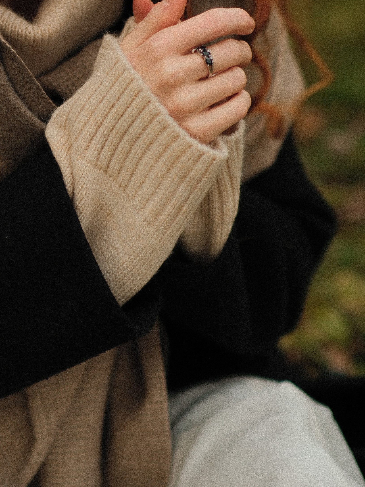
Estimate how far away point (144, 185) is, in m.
1.122
